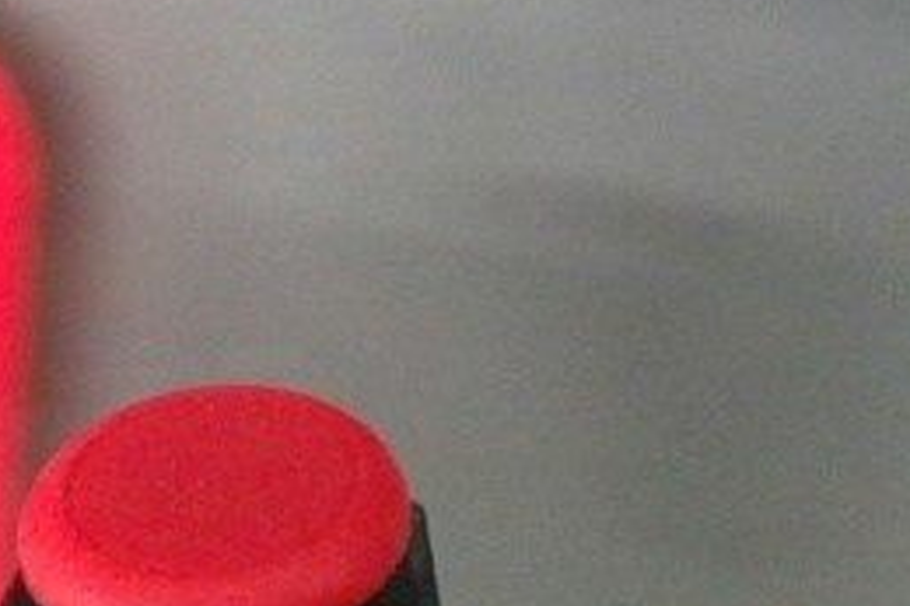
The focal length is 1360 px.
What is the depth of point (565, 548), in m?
0.312
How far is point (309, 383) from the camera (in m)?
0.301
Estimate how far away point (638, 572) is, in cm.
31.3
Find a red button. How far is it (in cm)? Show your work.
Location: (215, 523)
Edge pixels: (19, 527), (407, 527)
Size in pixels = 407 − 19 = 388 px
Real size ≈ 3.7 cm
Distance from the camera = focal length × real size ÷ size in pixels = 1360 × 3.7 ÷ 388 = 13.0 cm
